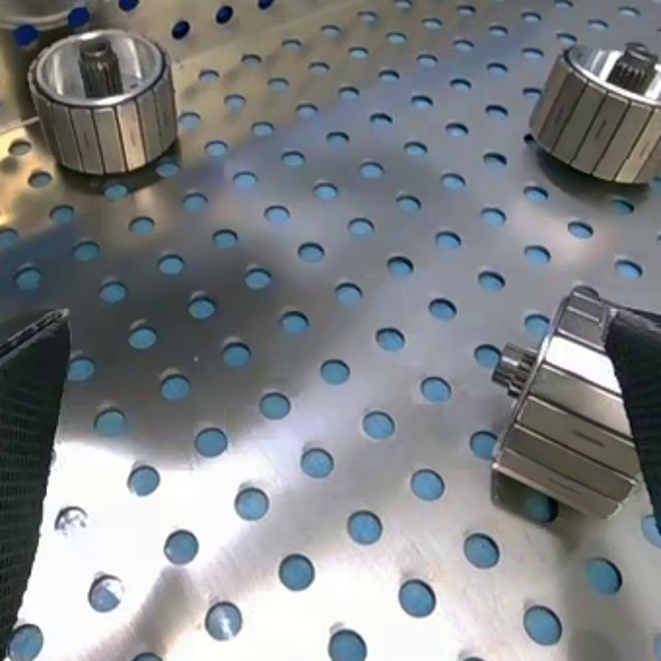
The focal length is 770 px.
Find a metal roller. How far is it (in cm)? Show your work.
Pixel: (613, 115)
Opposite edges: (580, 169), (647, 48)
Size in the image = sqrt((647 - 580)^2 + (169 - 48)^2) = 138 px
True size: about 3.6 cm
Depth = focal length * true size / size in the image = 770 * 3.6 / 138 = 20.1 cm
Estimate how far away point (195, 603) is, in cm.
13.7
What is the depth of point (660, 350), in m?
0.090
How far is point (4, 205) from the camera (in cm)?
20.6
